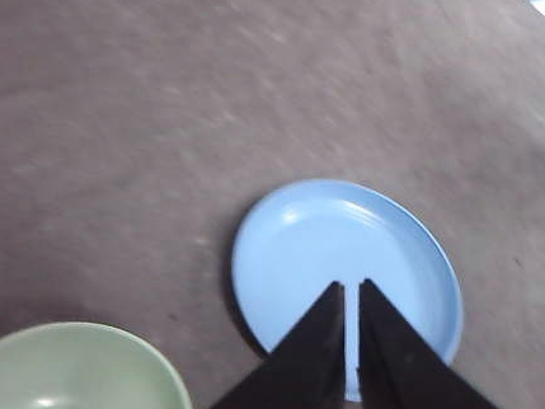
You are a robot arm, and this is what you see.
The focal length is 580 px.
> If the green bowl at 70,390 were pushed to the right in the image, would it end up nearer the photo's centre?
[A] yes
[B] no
A
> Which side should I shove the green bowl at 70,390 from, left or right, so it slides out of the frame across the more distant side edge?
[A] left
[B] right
A
